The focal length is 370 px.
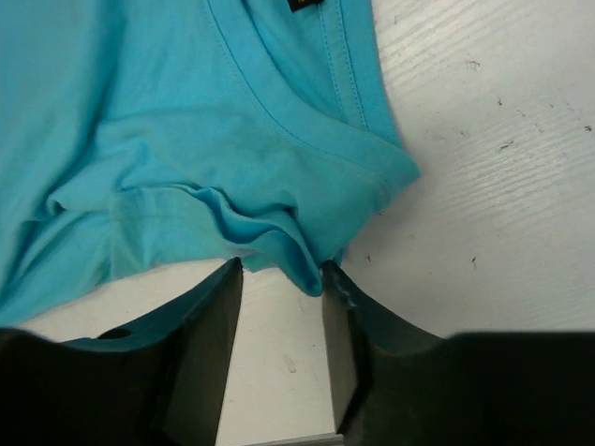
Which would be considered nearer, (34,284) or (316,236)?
(316,236)

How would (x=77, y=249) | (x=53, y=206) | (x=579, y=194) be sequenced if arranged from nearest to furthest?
(x=579, y=194), (x=53, y=206), (x=77, y=249)

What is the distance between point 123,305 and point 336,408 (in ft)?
0.764

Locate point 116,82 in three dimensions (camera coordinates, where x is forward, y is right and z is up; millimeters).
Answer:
(215, -106, 82)

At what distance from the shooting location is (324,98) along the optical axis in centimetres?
17.4

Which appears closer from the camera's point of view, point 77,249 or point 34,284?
point 77,249

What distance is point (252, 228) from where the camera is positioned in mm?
189

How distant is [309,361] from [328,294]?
0.125 metres

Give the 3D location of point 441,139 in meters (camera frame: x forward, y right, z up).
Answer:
(0.164, 0.065, 0.038)

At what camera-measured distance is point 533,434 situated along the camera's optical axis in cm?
2.9

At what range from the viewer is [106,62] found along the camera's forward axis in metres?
0.208

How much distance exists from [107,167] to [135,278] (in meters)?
0.085

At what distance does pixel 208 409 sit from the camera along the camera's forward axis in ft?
0.300

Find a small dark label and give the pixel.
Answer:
(306, 3)

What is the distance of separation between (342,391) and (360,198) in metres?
0.104

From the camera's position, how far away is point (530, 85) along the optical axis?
146 mm

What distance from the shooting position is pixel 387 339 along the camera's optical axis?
0.071 meters

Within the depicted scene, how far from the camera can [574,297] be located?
0.541 ft
